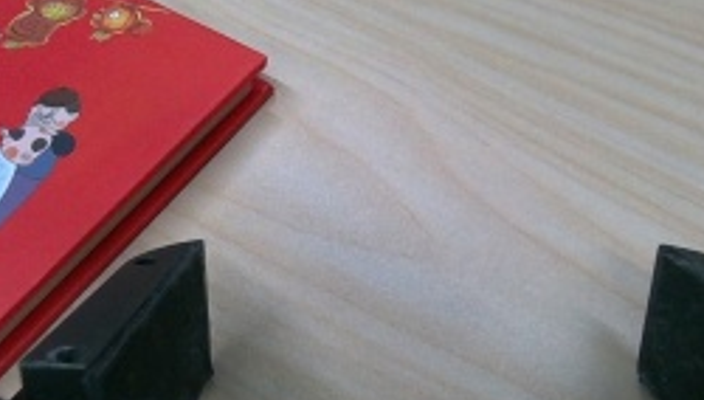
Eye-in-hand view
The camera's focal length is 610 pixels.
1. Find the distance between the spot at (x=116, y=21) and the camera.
Roughly 13.3 centimetres from the viewpoint.
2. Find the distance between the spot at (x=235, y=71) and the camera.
Roughly 12.4 centimetres.
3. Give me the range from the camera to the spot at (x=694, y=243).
Looks like 11.4 centimetres.
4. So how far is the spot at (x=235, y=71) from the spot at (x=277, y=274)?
The distance is about 4.2 centimetres.
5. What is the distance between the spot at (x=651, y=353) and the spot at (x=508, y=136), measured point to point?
roughly 5.2 centimetres
